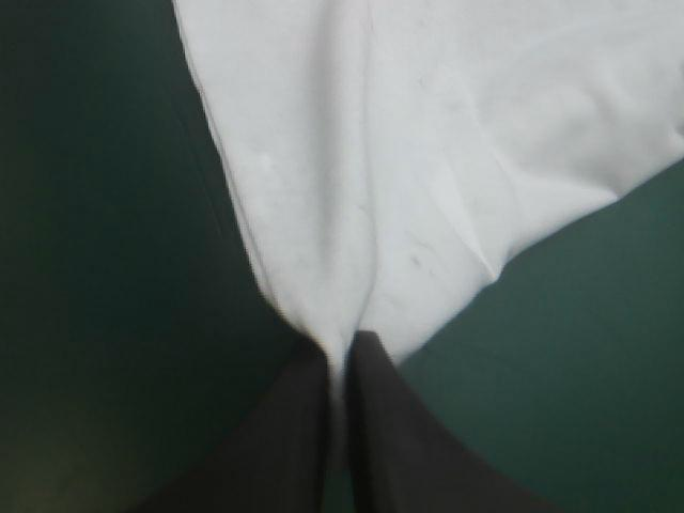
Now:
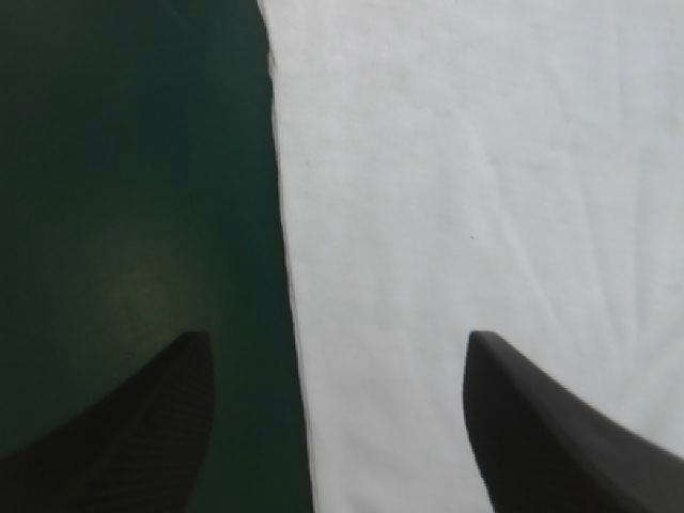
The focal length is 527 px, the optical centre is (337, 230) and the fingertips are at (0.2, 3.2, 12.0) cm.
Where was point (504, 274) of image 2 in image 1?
[394, 109]
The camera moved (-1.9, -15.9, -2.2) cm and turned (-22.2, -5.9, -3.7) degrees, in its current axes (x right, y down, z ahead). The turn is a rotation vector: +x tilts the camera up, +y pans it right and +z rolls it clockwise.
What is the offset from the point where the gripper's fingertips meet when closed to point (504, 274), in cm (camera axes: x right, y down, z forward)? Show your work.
Match in image 1: (394, 109)
Lens distortion: small
With the camera's turn undone = (394, 109) rotated by (22.2, 5.9, 3.7) degrees = (484, -139)
Shift in y = -139 − 274 = -413 px
Pixels from centre = -139 − 230 = -369 px
Depth = (focal length × move down − pixels from centre × move ahead) ÷ shift = (527 × (-15.9) − (-369) × (-2.2)) ÷ (-413) = (-8379.3 − 811.8) ÷ (-413) = -9191.1 ÷ (-413) = 22.3 cm
Right of the camera = (x − centre x) × depth ÷ focal length = (504 − 337) × 22.3 ÷ 527 = 7.1 cm
Down from the camera = (y − centre y) × depth ÷ focal length = (274 − 230) × 22.3 ÷ 527 = 1.9 cm
From the fingertips = (right, down, depth) − fingertips = (7.1, 1.9, 22.3) − (0.2, 3.2, 12.0) = (6.9, -1.3, 10.3) cm
Between the fingers? no
